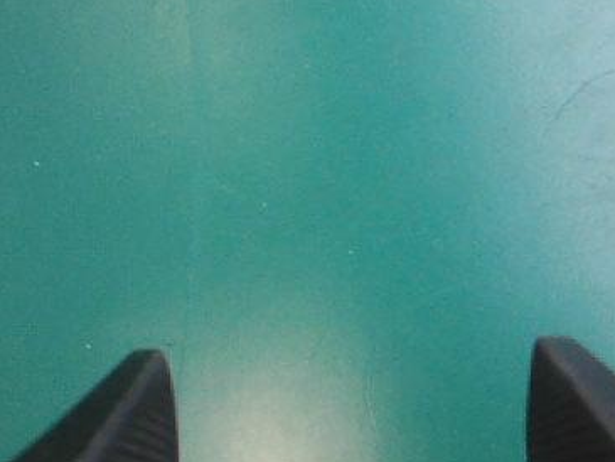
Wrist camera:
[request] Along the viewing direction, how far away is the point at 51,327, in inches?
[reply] Around 13.0 inches.
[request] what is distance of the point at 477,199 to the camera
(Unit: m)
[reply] Roughly 0.282 metres from the viewpoint.
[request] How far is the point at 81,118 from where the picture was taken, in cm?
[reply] The camera is 34.2 centimetres from the point at 81,118.
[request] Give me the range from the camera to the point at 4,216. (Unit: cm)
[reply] Its depth is about 34.7 centimetres.
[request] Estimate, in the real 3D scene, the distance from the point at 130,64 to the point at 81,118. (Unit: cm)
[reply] It's about 3.0 centimetres.
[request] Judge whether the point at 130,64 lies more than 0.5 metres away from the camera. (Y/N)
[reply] N
